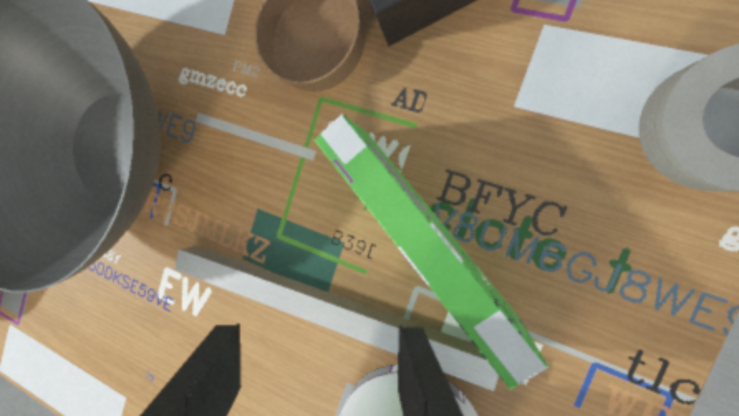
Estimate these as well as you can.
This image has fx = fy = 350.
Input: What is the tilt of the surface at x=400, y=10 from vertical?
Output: 1 degree
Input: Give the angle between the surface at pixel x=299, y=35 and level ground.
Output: 0 degrees
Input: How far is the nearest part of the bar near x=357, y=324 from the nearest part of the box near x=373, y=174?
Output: 7 millimetres
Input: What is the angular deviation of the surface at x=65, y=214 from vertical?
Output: 47 degrees
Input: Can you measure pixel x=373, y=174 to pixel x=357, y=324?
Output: 86 millimetres
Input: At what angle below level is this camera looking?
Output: 78 degrees
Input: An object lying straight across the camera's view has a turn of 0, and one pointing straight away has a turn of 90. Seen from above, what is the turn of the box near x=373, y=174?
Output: 51 degrees
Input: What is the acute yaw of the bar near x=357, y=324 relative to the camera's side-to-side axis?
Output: 14 degrees
